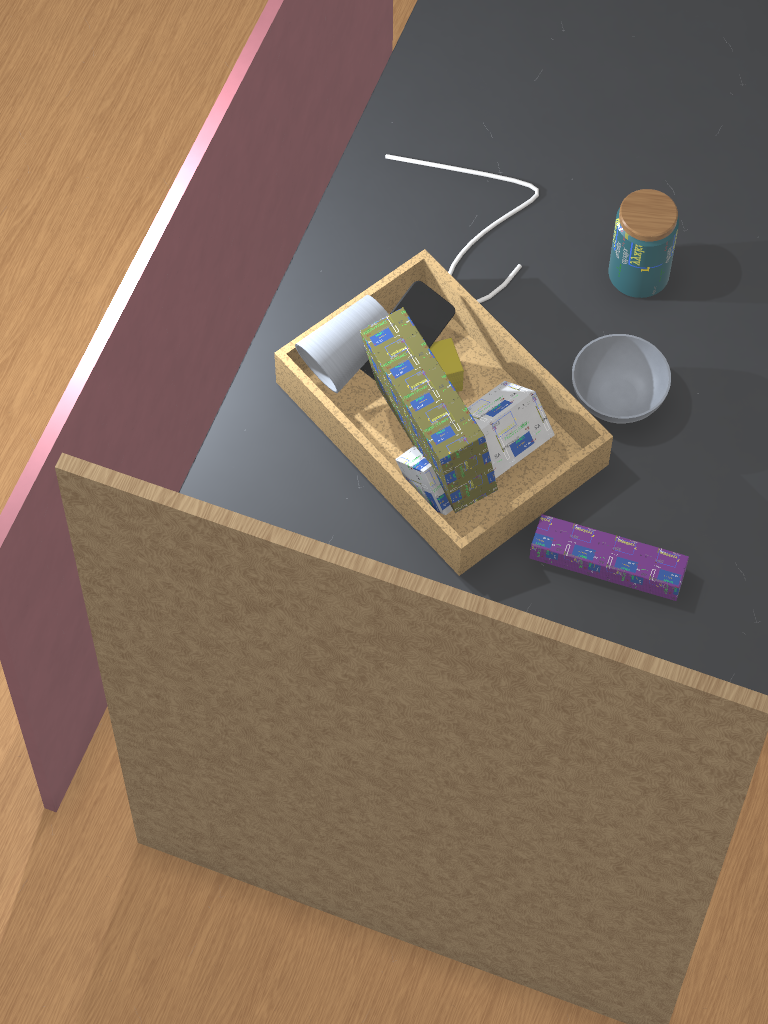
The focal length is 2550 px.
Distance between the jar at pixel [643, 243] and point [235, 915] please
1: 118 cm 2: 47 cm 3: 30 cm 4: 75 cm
1
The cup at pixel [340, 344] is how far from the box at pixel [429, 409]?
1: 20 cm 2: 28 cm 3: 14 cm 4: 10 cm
1
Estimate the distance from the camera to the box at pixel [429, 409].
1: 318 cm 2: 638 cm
1
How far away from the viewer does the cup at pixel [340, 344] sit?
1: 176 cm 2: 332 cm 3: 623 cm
2
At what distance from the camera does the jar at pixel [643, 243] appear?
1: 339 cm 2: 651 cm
1
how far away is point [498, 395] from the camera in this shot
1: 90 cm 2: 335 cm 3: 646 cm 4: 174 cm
2
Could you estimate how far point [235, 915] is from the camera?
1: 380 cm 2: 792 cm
1
